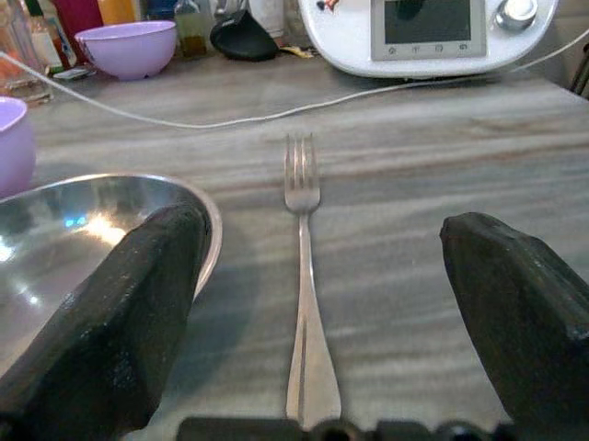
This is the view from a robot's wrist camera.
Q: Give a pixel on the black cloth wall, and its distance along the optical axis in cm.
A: There isn't a black cloth wall in this view.
Q: Pick the farther one: the spot at pixel (365, 232) or the spot at pixel (571, 271).
A: Between the spot at pixel (365, 232) and the spot at pixel (571, 271), the greater distance from the camera belongs to the spot at pixel (365, 232).
Q: Depth order question: does the fork come after the spot at pixel (266, 218) going away from the camera? (Y/N)
A: N
